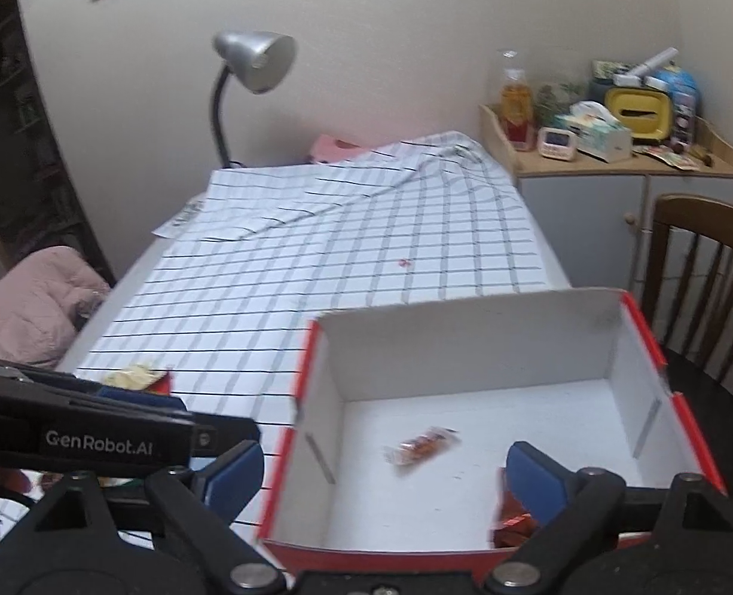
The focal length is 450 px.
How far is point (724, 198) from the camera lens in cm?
76.4

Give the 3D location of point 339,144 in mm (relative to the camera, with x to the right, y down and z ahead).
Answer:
(-73, -405, 1130)

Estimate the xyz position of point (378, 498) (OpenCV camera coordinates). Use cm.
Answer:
(0.9, 16.7, 34.3)

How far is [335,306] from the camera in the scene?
0.593 meters

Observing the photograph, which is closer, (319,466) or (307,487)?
(307,487)

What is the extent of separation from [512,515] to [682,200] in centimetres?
70.7

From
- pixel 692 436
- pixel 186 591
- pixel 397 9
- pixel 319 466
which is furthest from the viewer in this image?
pixel 397 9

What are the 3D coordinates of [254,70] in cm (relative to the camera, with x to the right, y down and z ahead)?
(-22.0, -44.9, 77.3)

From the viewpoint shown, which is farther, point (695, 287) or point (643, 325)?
point (695, 287)

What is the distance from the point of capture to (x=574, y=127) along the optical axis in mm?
840

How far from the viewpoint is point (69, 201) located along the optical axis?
108.11 inches

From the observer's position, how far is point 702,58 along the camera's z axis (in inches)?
30.55

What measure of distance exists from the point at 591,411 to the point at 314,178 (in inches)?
31.21

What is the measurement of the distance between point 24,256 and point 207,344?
10.513ft

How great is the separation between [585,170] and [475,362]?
608 mm

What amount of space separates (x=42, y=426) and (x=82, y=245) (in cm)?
336.7

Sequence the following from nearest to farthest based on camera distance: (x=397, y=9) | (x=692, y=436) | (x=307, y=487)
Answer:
(x=692, y=436) → (x=307, y=487) → (x=397, y=9)

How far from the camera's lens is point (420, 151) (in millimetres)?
938

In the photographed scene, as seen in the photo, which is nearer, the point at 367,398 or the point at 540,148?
the point at 367,398

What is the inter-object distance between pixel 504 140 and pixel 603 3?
21.43 inches

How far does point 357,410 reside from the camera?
430 millimetres

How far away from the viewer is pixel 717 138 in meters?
0.794

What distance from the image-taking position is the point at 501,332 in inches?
14.92
